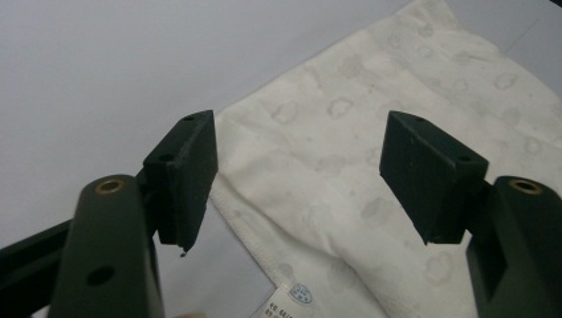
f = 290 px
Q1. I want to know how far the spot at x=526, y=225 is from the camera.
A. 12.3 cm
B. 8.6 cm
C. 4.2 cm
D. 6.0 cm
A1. D

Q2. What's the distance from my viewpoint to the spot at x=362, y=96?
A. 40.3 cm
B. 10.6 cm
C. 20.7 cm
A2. C

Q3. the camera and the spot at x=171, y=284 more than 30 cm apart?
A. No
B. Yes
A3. A

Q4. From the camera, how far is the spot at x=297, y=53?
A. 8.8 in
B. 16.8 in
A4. A

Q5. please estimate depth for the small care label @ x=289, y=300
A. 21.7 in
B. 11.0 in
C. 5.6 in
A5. C

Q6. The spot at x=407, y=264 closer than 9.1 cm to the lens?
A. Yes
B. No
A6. B

